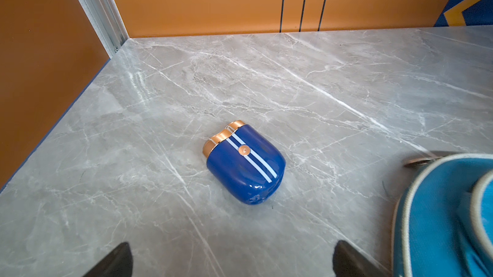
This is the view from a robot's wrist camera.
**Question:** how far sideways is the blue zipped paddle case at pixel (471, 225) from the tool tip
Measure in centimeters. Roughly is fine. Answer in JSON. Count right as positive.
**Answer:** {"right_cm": 13}

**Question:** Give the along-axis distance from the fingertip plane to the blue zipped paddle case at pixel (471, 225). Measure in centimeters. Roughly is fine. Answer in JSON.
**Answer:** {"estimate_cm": 2}

